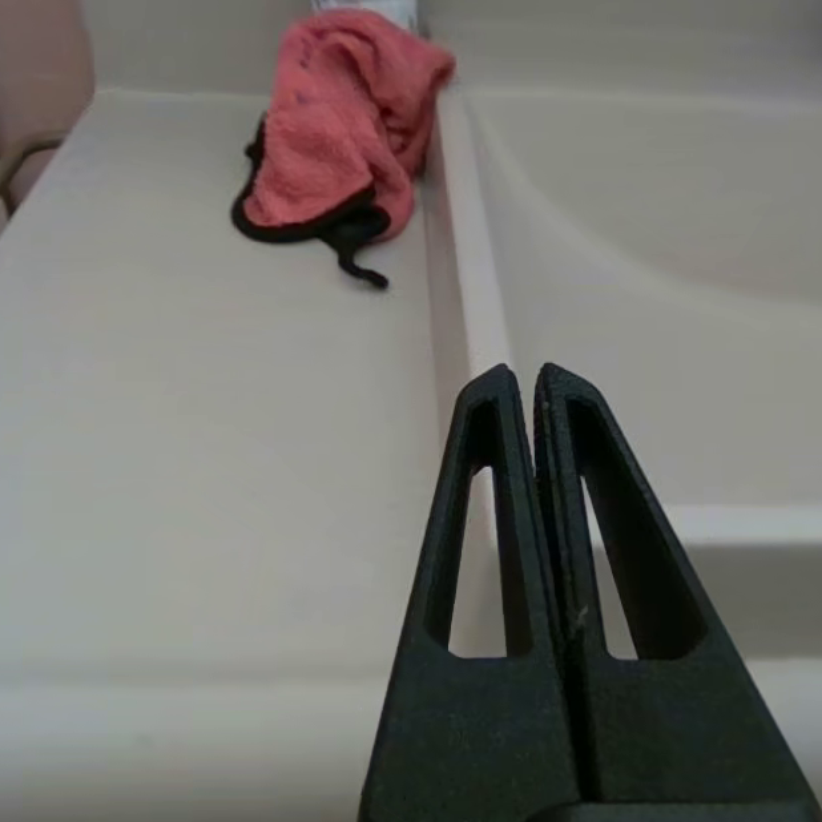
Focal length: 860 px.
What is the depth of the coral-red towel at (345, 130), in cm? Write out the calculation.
Actual span ≈ 13.1 cm
Edges: (311, 238), (382, 16)
Span in pixels = √((382 - 311)² + (238 - 16)²) = 233 px
Distance from the camera = focal length × actual span / span in pixels = 860 × 13.1 / 233 = 48.4 cm
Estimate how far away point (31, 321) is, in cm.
37.8
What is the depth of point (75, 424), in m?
0.332
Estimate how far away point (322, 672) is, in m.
0.261
